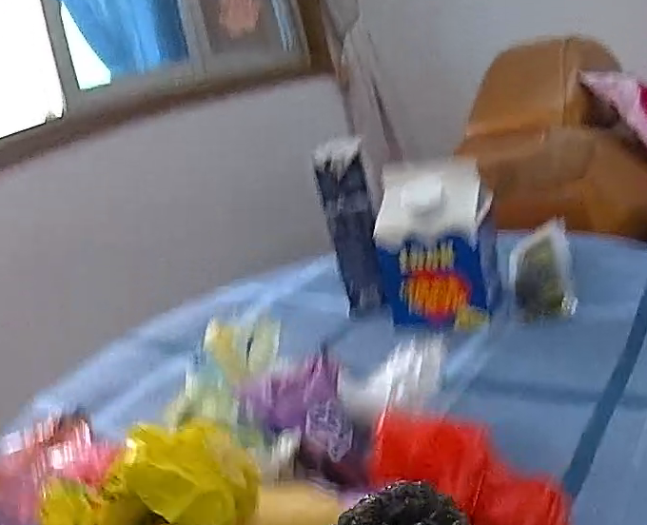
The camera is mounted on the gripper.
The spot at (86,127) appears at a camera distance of 1.586 m.
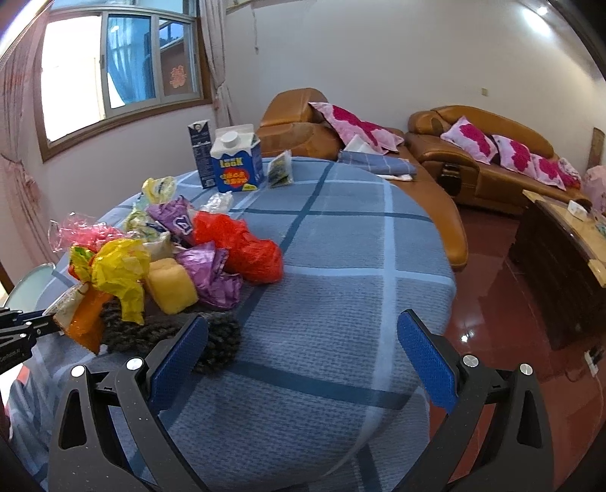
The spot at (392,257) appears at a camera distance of 0.201 m.
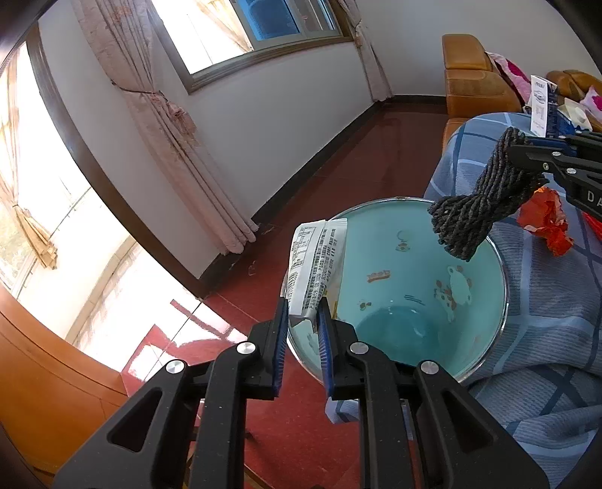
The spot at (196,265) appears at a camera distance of 1.052 m.
